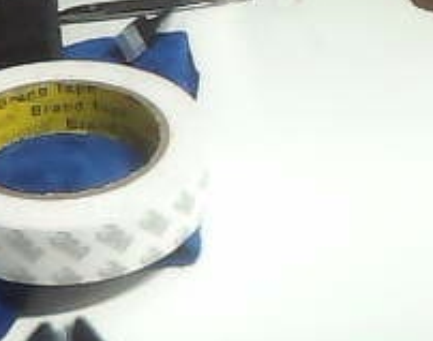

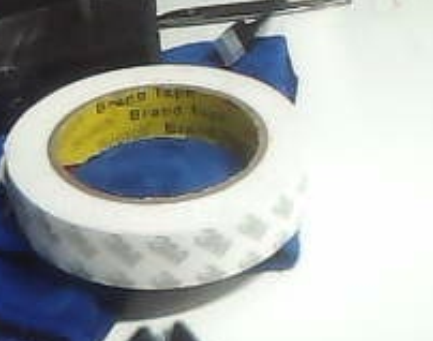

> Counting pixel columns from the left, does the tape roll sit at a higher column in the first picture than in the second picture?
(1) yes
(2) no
2
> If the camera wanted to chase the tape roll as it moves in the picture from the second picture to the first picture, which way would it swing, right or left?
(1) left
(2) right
1
